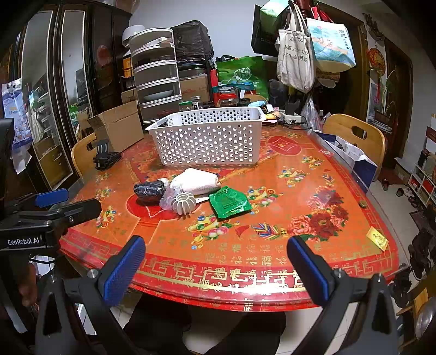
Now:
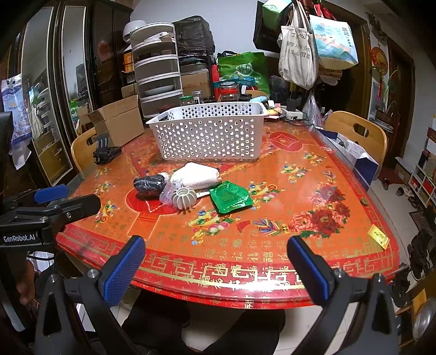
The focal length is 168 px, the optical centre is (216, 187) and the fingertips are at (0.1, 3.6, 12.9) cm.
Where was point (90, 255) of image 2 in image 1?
[91, 259]
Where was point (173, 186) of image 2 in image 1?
[173, 192]
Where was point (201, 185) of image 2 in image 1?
[200, 191]
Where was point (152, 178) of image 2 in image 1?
[152, 183]
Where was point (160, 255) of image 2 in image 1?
[160, 260]
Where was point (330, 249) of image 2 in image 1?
[329, 252]
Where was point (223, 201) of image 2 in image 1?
[222, 206]
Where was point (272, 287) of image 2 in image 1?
[271, 290]
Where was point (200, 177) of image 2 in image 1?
[199, 183]
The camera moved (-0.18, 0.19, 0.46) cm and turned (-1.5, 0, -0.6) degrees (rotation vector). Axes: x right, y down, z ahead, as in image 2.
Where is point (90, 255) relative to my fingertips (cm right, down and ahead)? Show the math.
Match in image 1: (91, 259)
Lens distortion: too large to triangulate
Depth ≈ 22.3 cm
Right of the camera ≈ -22.8 cm
Down from the camera ≈ 12.3 cm
Offset = (right, down, depth) - fingertips = (-22.8, 12.3, 22.3) - (0.1, 3.6, 12.9) = (-22.9, 8.7, 9.4) cm
Between the fingers? no
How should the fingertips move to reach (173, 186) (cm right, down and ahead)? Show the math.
Match in image 1: (173, 192)
Lens distortion: small
With the camera's turn undone = (173, 192) rotated by (1.5, 0, 0.6) degrees = (173, 187)
Disparity in y = 187 - 186 = 1 px, too small to triangulate
Depth ≈ 31.9 cm
Right of the camera = (x - centre x) * depth / focal length = (173 - 216) * 31.9 / 168 = -8.2 cm
Down from the camera = (y - centre y) * depth / focal length = (186 - 187) * 31.9 / 168 = -0.2 cm
Offset = (right, down, depth) - fingertips = (-8.2, -0.2, 31.9) - (0.1, 3.6, 12.9) = (-8.3, -3.8, 19.0) cm
Between the fingers? no
